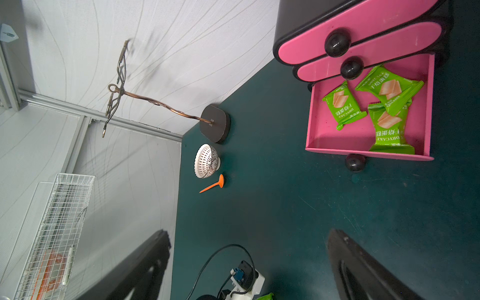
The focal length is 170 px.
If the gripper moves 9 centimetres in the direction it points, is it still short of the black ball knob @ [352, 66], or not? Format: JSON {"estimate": true}
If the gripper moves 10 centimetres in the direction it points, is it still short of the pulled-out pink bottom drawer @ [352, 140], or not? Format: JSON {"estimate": true}
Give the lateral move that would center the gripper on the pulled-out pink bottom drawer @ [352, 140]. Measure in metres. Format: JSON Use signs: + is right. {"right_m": 0.199}
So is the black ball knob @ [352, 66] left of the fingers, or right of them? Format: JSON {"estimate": "right"}
